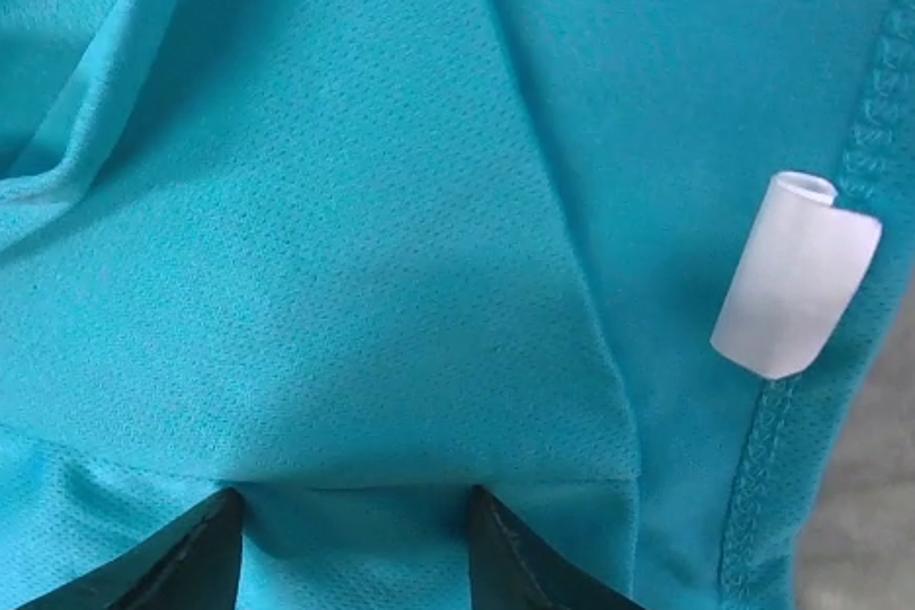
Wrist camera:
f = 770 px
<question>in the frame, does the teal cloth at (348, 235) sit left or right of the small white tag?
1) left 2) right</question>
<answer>1) left</answer>
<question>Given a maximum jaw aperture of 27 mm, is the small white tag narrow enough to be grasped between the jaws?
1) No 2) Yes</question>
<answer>2) Yes</answer>
